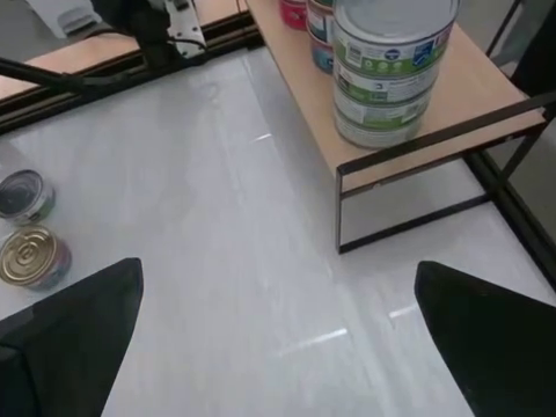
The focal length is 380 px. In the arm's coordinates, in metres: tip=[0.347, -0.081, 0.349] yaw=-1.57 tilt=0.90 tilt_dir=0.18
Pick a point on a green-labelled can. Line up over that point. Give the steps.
Green-labelled can: at (390, 33)
Spot straight below the gripper: (325, 383)
Gap right in the image ≈ 0.072 m
Gap up in the image ≈ 0.193 m
Image right, in the arm's axes = (cos(yaw), sin(yaw)) = (cos(-1.57), sin(-1.57)) = (0.001, -1.000)
Image up, in the arm's axes = (-sin(yaw), cos(yaw)) = (1.000, 0.001)
Move = gap right · image right + gap up · image up = 0.072 · (0.001, -1.000) + 0.193 · (1.000, 0.001) = (0.193, -0.072) m
New position = tip + move = (0.347, -0.081) + (0.193, -0.072) = (0.540, -0.153) m
Length of the move = √(0.193² + (-0.072)²) = 0.206 m
Lined up before the move (within 0.02 m)? 0.206 ≥ 0.02, so no
